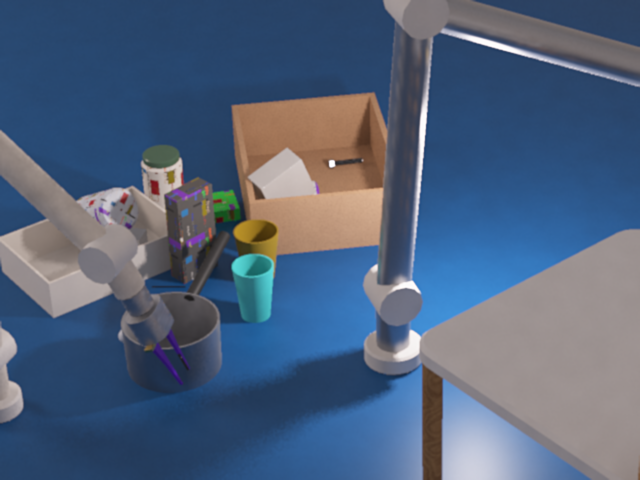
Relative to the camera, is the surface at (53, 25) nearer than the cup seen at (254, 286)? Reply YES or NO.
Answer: NO
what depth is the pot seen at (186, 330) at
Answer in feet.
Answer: about 9.9 feet
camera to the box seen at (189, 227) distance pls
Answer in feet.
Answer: about 10.3 feet
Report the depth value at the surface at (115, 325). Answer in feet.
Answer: about 10.1 feet
